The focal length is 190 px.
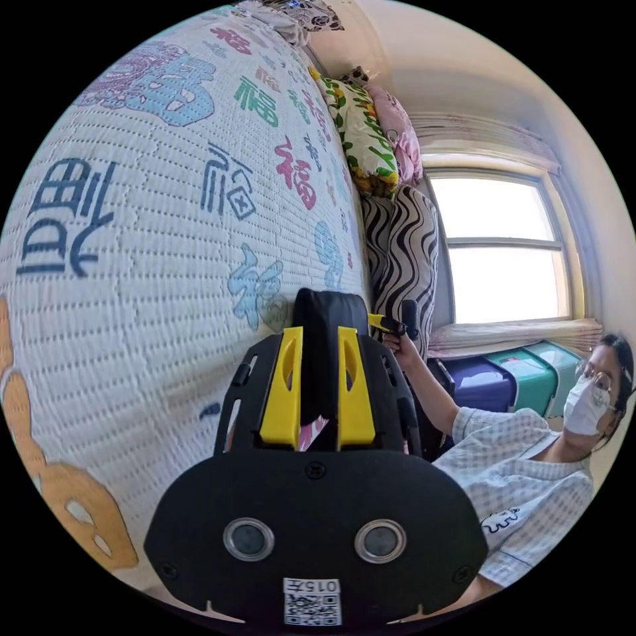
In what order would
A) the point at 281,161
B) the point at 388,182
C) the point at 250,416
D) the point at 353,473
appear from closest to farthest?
1. the point at 353,473
2. the point at 250,416
3. the point at 281,161
4. the point at 388,182

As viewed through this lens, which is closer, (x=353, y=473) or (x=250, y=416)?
(x=353, y=473)

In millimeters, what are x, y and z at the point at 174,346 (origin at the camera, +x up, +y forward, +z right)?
(-15, 106, -103)

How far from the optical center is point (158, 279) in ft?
0.307

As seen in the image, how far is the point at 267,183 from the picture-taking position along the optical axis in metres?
0.191

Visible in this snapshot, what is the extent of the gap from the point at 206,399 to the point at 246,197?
0.198 metres

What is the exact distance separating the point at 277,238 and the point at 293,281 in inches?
2.50

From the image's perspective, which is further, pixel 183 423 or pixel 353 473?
pixel 183 423

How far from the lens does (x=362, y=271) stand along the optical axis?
2.614 feet

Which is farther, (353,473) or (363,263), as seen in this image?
(363,263)

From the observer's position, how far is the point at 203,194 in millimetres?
114

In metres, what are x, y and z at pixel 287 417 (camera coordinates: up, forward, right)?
(-0.037, 0.069, -0.014)

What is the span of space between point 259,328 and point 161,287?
109 millimetres

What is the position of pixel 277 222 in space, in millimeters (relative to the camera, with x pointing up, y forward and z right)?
(132, 217, -56)

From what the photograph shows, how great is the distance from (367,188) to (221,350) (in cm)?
137.7

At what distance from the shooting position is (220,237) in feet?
0.457

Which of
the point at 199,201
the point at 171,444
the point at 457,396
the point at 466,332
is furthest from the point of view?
the point at 466,332

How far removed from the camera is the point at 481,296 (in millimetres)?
1334

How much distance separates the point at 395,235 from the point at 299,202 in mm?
835

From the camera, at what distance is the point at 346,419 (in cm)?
6.8

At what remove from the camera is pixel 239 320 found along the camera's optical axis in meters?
0.166

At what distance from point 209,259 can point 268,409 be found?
0.128m

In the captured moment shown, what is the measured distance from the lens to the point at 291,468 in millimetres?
46
